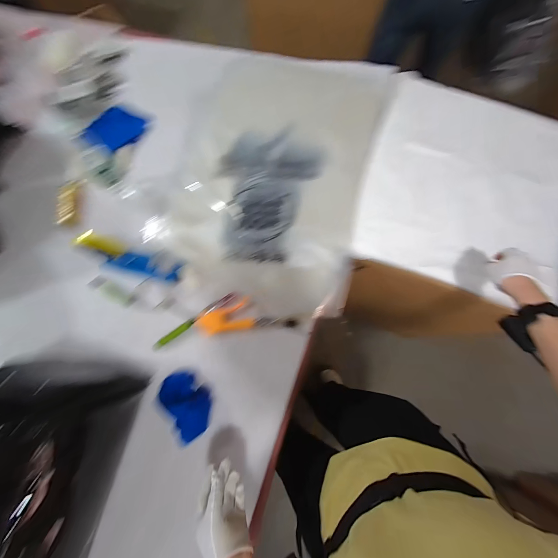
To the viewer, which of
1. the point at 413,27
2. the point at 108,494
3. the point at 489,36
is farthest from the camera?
the point at 489,36

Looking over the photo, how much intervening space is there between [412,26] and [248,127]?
0.807 metres

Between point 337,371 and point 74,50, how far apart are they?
5.726ft

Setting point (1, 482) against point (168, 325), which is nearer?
point (1, 482)

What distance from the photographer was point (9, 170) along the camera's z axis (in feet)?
2.313

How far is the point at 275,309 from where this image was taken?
0.632 metres

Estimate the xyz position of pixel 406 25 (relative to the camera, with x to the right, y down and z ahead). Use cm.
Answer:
(49.8, -98.9, 95.7)

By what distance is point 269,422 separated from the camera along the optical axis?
1.928 feet

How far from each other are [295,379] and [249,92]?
86.1 centimetres

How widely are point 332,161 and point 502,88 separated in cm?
109.4

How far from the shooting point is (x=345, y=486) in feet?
1.453

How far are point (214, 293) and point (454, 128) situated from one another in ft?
2.643

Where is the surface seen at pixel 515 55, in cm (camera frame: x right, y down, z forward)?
(99.3, -93.9, 103.1)

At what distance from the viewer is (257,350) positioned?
0.612 meters

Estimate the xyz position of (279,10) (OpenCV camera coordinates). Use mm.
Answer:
(4, -1205, 1102)

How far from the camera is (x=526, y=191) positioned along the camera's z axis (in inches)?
28.16

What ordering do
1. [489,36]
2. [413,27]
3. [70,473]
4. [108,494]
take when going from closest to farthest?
1. [70,473]
2. [108,494]
3. [413,27]
4. [489,36]

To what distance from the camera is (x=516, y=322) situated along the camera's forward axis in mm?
456

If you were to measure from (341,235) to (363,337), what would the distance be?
81.5cm

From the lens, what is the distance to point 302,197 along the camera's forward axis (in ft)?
2.290

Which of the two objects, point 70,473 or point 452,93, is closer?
point 70,473

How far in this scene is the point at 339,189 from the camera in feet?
2.362
